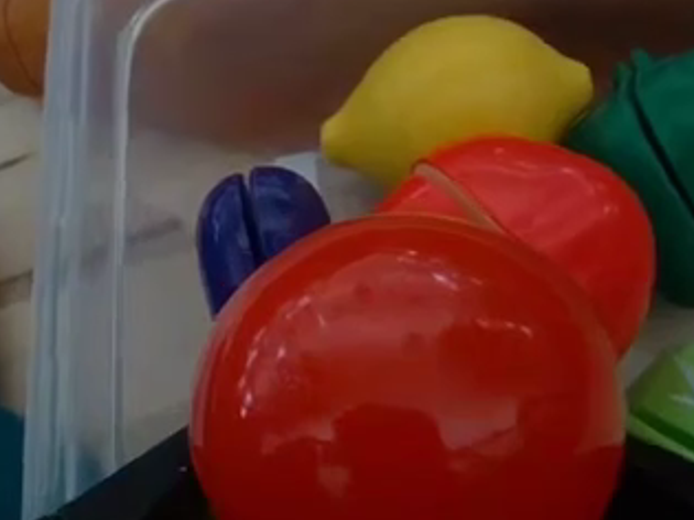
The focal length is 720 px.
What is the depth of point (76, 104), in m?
0.134
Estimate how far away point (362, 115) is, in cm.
16.3
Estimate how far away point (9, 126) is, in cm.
22.1
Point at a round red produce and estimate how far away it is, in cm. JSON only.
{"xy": [289, 488], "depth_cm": 7.6}
